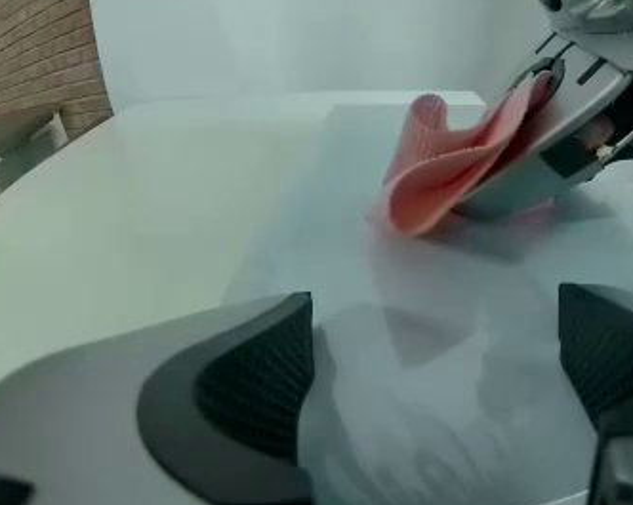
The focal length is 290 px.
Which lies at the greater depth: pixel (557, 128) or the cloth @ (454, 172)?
the cloth @ (454, 172)
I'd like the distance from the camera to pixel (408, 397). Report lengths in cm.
9.4 cm
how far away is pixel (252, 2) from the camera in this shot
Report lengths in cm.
44.6 cm
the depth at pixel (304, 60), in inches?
24.2 in
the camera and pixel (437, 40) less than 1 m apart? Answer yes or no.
yes
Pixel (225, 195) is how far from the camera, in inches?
11.7 in
